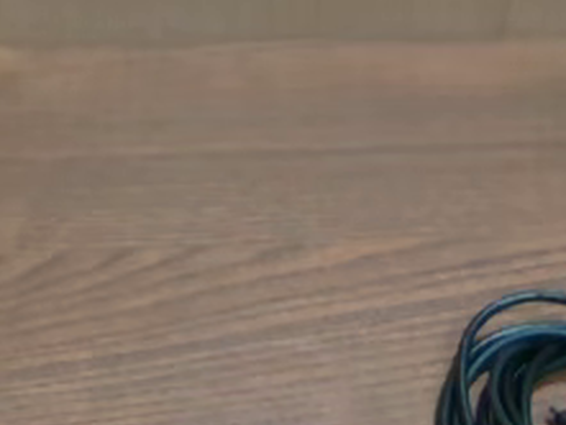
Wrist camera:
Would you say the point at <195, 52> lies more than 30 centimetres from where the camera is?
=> Yep.
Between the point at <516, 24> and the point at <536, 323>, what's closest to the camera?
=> The point at <536, 323>.
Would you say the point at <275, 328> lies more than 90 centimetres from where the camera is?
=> Nope.
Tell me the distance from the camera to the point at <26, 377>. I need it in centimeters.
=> 32.7 centimetres.
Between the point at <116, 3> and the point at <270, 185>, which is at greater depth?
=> The point at <116, 3>.
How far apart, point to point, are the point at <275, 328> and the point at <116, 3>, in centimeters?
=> 32.5 centimetres.
